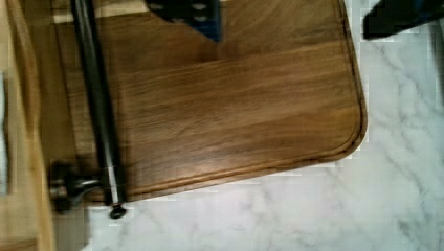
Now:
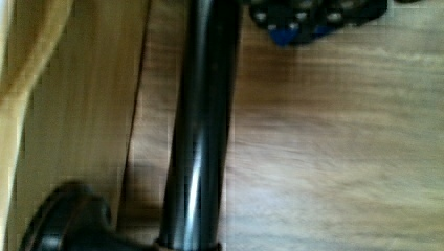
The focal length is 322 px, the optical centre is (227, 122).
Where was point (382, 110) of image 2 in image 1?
[189, 93]
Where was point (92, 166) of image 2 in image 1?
[62, 156]
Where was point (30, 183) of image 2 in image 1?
[45, 159]
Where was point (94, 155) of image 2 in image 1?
[61, 151]
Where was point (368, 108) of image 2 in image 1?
[182, 94]
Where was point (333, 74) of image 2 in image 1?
[162, 84]
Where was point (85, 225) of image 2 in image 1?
[68, 173]
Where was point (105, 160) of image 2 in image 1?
[66, 154]
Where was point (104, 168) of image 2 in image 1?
[66, 158]
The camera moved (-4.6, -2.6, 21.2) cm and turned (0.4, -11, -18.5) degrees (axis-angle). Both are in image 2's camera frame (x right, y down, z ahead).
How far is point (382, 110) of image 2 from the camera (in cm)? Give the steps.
Same point in image 1: (189, 93)
Lens distortion: small
Without the rotation = (189, 93) rotated by (-0.4, 11, 18.5) degrees = (261, 95)
Shift in x = 261 - 382 = -121 px
Pixels from centre = 261 - 227 = 34 px
Depth = (focal length × move right - pixels from centre × move ahead) / shift = (322 × (-4.6) - 34 × 21.2) / (-121) = (-1481.2 - 720.8) / (-121) = -2202 / (-121) = 18.2 cm
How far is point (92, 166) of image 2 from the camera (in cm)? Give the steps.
Same point in image 1: (62, 156)
Lens distortion: small
Without the rotation = (62, 156) rotated by (-0.4, 11, 18.5) degrees = (131, 115)
Shift in y = 115 - 166 = -51 px
Pixels from centre = 115 - 122 = -7 px
Depth = (focal length × move down - pixels from centre × move ahead) / shift = (322 × (-2.6) - (-7) × 21.2) / (-51) = (-837.2 - (-148.4)) / (-51) = -688.8 / (-51) = 13.5 cm
